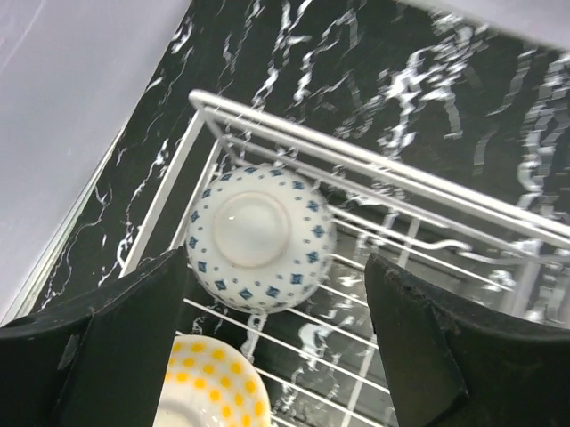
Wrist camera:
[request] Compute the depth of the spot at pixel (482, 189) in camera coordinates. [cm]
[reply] 31.8 centimetres
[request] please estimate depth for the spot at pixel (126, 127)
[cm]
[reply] 35.8 centimetres
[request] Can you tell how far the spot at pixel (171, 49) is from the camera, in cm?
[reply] 37.0 centimetres
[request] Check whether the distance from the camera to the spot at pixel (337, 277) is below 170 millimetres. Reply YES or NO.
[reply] NO
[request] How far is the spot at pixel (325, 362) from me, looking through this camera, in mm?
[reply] 304 millimetres
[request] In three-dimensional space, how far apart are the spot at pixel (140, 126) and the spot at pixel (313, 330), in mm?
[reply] 264 millimetres
